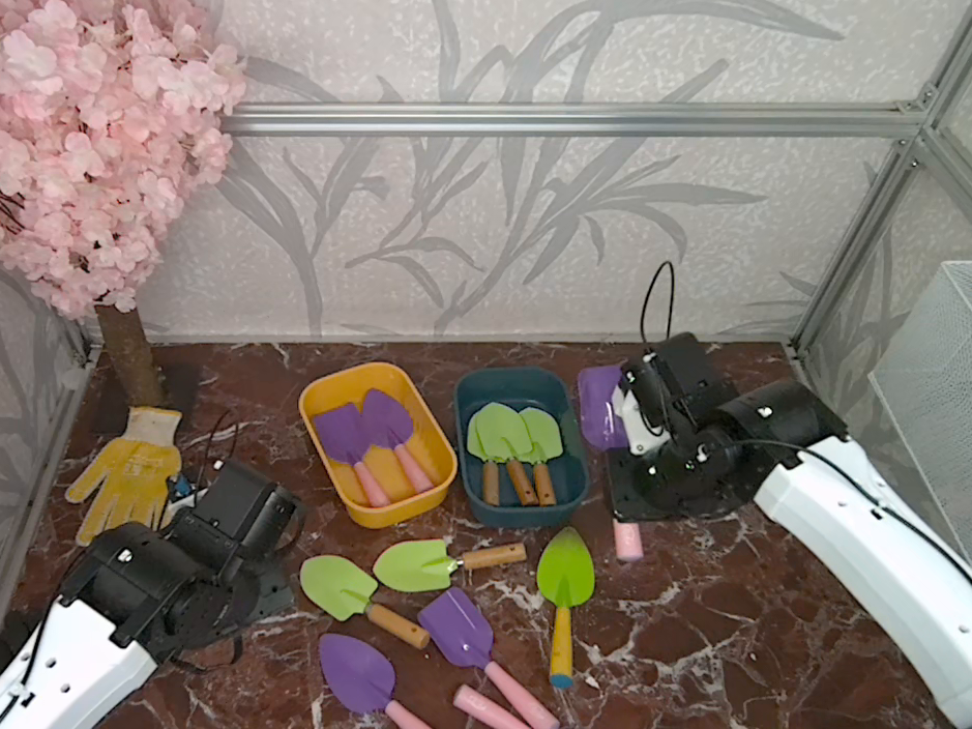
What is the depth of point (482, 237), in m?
1.13
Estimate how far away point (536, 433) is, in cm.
110.0
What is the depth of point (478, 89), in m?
0.96
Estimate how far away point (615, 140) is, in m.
1.02
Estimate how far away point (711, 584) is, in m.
0.97
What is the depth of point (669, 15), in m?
0.89
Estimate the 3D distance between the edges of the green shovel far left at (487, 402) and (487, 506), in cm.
17.7
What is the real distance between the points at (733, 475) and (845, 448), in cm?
7.3
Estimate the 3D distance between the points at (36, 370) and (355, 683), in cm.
68.5
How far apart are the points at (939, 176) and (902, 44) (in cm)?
16.7
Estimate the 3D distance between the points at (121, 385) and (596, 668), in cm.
75.3
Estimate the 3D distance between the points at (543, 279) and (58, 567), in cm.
80.7
